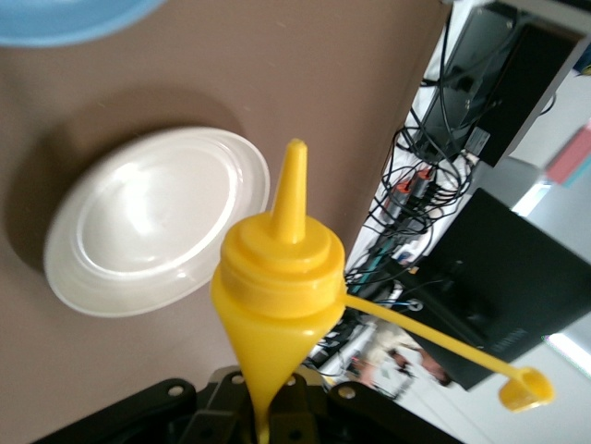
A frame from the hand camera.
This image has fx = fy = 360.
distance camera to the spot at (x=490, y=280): 83.3 cm
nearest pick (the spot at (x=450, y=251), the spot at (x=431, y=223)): The spot at (x=431, y=223)
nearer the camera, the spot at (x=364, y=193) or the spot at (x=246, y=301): The spot at (x=246, y=301)
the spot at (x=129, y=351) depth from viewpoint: 43.0 cm
